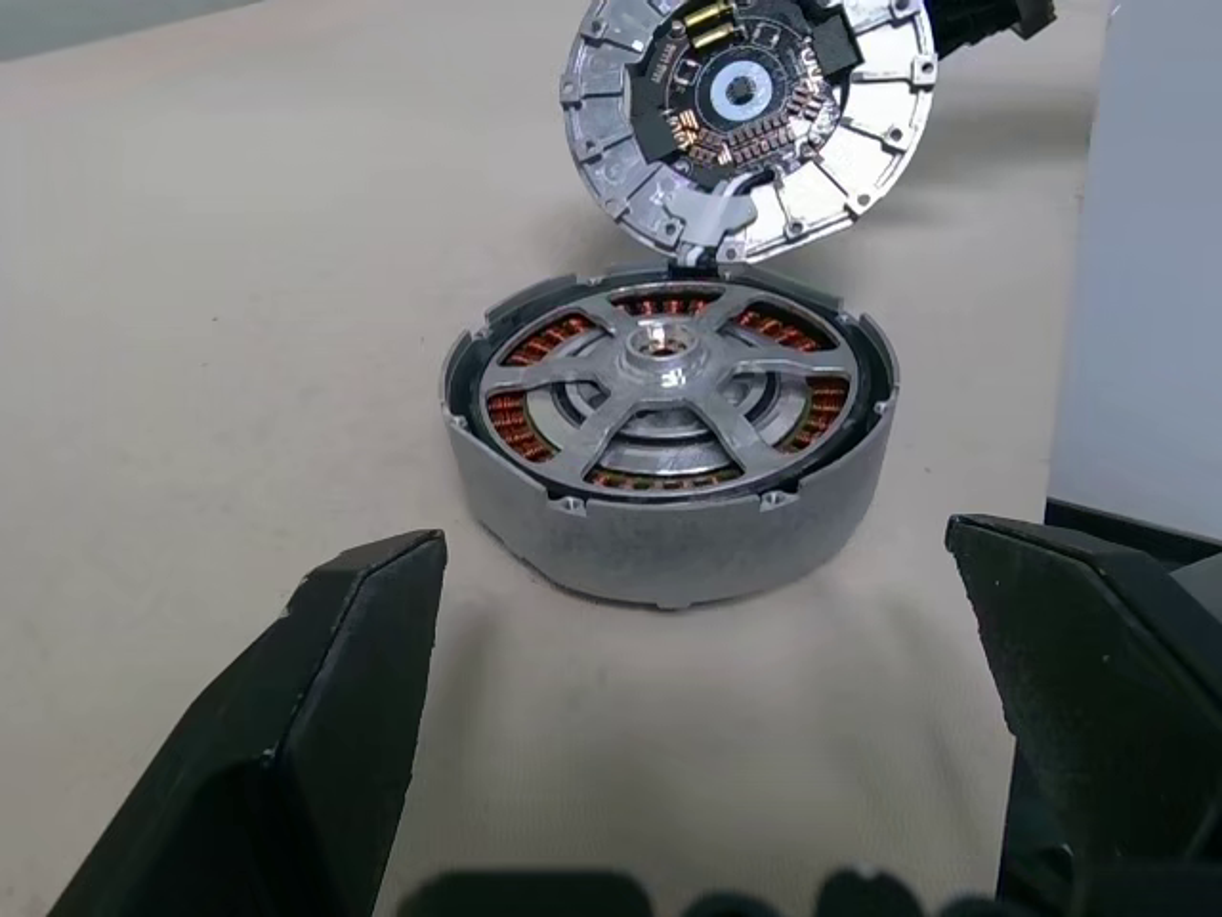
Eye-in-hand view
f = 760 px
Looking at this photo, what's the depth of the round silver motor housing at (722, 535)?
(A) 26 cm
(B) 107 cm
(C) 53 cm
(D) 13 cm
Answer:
(D)
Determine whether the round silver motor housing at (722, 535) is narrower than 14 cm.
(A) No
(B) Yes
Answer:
(B)
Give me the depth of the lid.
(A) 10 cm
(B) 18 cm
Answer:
(B)
